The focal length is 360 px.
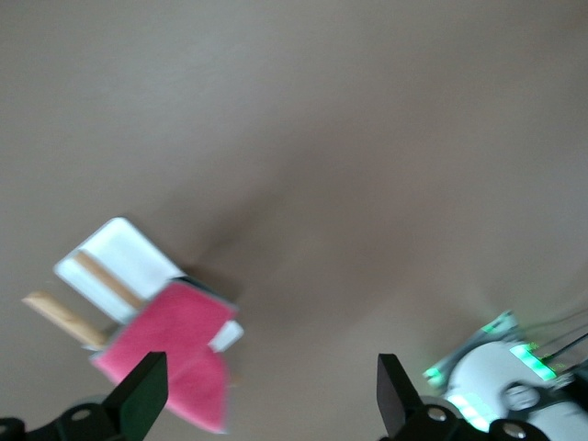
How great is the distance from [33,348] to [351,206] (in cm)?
47.2

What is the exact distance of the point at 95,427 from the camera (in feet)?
0.317

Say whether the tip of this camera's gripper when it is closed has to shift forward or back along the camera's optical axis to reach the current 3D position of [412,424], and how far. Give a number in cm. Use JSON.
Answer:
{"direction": "back", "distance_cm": 6.5}

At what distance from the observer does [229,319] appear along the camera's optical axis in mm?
425

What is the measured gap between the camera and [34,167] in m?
0.411

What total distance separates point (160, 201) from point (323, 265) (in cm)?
24.8

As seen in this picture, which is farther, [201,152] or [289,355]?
[289,355]

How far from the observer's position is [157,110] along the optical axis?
0.427m

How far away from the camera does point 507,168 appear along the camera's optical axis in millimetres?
575

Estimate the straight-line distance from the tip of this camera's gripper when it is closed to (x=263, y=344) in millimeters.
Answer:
406

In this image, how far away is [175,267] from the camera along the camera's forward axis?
481mm

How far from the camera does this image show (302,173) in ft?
1.617

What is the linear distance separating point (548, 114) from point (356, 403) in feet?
1.905

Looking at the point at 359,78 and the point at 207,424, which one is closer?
the point at 207,424

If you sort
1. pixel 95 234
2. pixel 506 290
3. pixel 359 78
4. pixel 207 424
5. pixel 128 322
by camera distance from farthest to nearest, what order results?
pixel 506 290, pixel 359 78, pixel 95 234, pixel 207 424, pixel 128 322

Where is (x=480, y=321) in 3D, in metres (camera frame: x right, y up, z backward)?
(0.336, -0.177, -0.649)

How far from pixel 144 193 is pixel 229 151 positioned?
119mm

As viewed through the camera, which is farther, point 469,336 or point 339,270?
point 469,336

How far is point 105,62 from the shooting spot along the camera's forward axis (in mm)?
401

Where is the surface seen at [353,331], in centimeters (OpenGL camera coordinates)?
(9.3, -17.5, -58.5)

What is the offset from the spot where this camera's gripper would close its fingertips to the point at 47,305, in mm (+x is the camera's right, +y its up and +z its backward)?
(-223, -14, -166)

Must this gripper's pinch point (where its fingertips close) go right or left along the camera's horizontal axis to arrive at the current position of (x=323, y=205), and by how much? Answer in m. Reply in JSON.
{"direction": "right", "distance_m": 0.049}

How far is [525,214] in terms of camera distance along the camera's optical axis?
60.9 centimetres

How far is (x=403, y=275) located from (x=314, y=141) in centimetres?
26.4

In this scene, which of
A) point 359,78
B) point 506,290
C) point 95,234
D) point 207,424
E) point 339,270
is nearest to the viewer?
point 207,424

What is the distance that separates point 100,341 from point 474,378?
60.2 centimetres

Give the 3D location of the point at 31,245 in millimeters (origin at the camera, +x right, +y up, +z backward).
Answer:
(-325, -26, -433)
